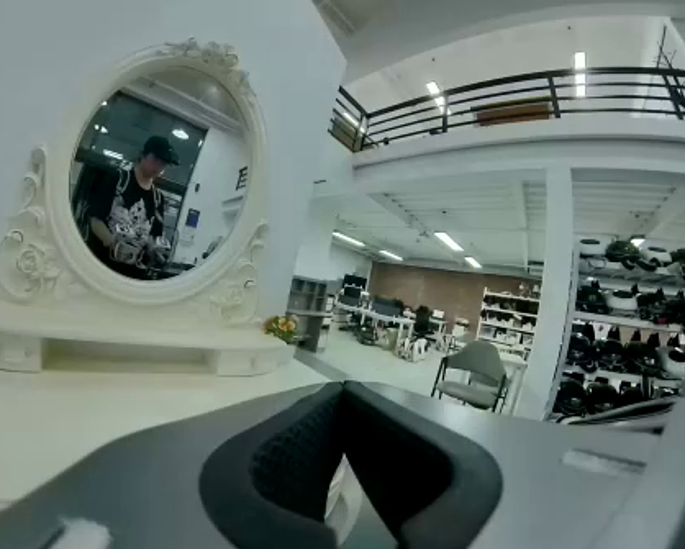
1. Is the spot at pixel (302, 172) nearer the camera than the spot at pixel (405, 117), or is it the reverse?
The spot at pixel (302, 172)
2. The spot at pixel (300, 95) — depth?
Approximately 28.9 inches
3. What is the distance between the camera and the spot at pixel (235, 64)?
Approximately 19.9 inches
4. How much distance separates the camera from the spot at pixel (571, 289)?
Approximately 58.4 inches
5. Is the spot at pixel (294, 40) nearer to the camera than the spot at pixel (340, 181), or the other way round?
The spot at pixel (294, 40)
